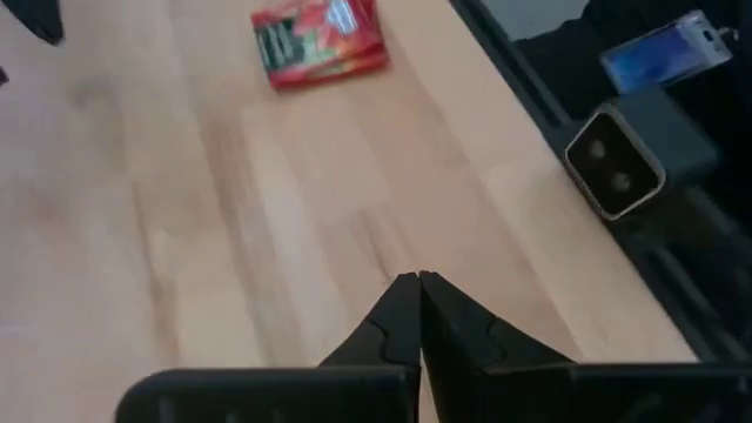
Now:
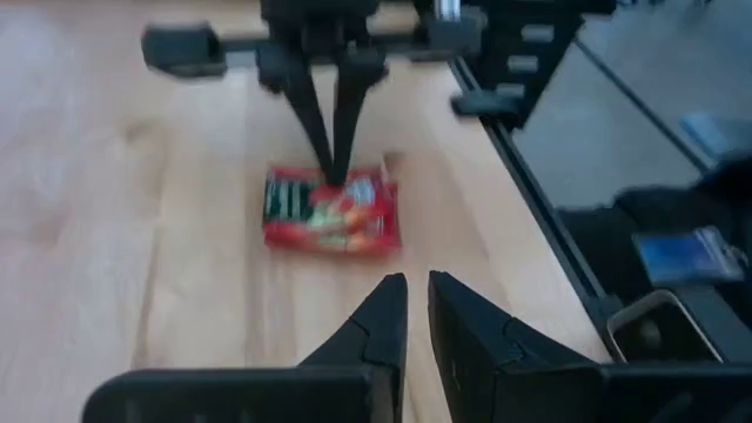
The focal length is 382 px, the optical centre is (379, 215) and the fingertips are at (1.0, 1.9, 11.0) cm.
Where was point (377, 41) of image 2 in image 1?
out of view
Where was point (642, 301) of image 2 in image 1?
[591, 119]
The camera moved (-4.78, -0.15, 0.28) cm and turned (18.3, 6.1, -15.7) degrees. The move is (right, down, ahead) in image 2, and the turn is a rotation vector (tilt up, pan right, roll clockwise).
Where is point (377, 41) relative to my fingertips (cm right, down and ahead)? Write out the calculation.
Match in image 1: out of view, so can't triangulate
Estimated depth ≈ 22.4 cm
Right of the camera = (x − centre x) × depth / focal length = (377 − 379) × 22.4 / 382 = -0.1 cm
Down from the camera = (y − centre y) × depth / focal length = (41 − 215) × 22.4 / 382 = -10.2 cm
From the fingertips = (right, down, depth) − fingertips = (-0.1, -10.2, 22.4) − (1.0, 1.9, 11.0) = (-1.1, -12.1, 11.4) cm
Would closing now pinch that exact spot? no
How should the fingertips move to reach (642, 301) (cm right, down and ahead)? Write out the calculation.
Match in image 1: (591, 119)
Lens distortion: small
Without the rotation = (591, 119) rotated by (-18.3, -6.1, 15.7) degrees = (540, 295)
Parallax in x = 540 − 642 = -102 px
Pixels from centre = 540 − 379 = 161 px
Depth = (focal length × move right − pixels from centre × move ahead) / parallax = (382 × (-4.78) − 161 × 0.28) / (-102) = (-1825.96 − 45.08) / (-102) = -1871.04 / (-102) = 18.3 cm
Right of the camera = (x − centre x) × depth / focal length = (642 − 379) × 18.3 / 382 = 12.6 cm
Down from the camera = (y − centre y) × depth / focal length = (301 − 215) × 18.3 / 382 = 4.1 cm
From the fingertips = (right, down, depth) − fingertips = (12.6, 4.1, 18.3) − (1.0, 1.9, 11.0) = (11.6, 2.2, 7.3) cm
Would closing now pinch that exact spot? no
